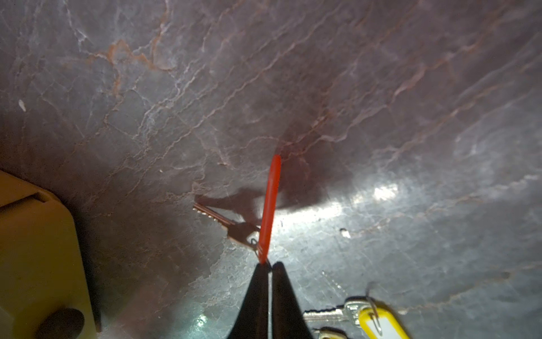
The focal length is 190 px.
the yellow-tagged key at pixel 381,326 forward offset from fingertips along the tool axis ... 0.6 cm
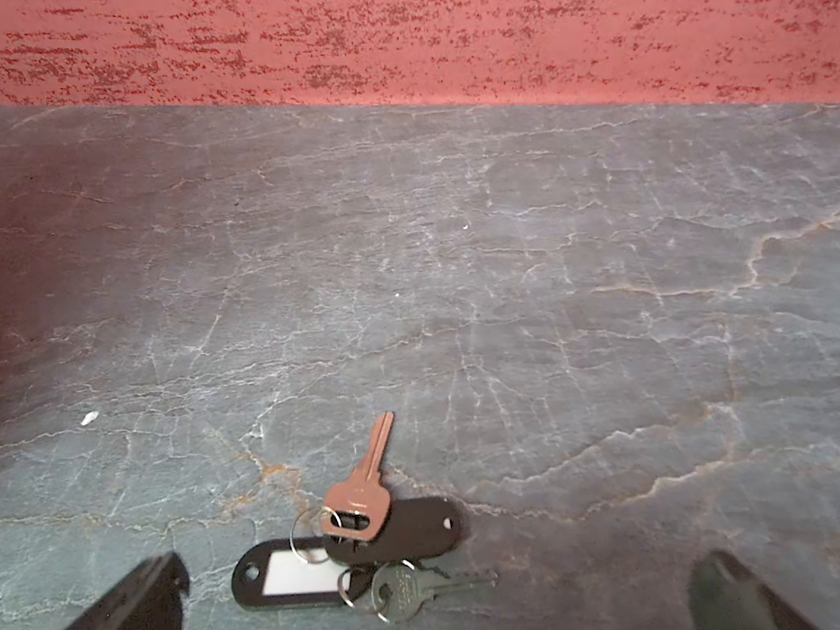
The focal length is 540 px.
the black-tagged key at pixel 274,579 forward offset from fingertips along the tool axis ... 6.0 cm
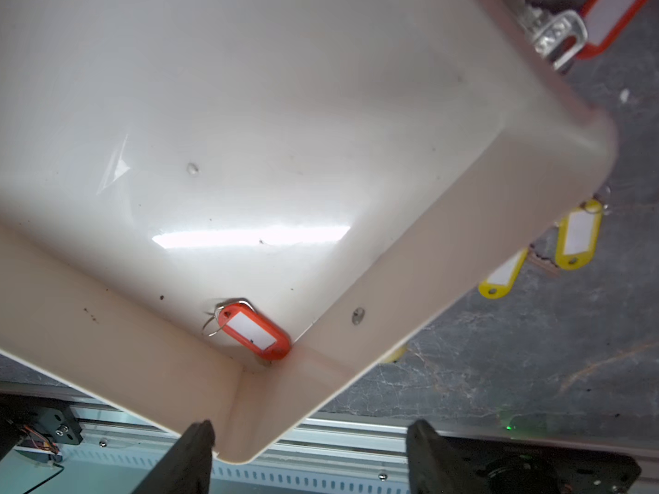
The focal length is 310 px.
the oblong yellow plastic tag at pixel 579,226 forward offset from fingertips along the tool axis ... 13.0 cm
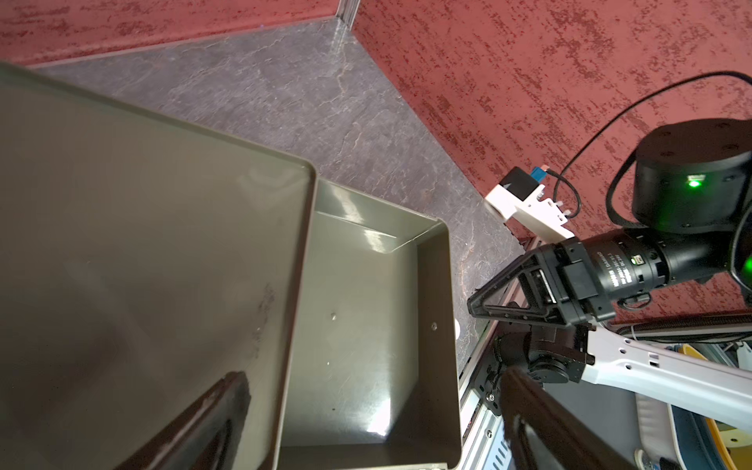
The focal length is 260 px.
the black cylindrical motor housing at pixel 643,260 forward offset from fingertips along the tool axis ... 12.3 cm
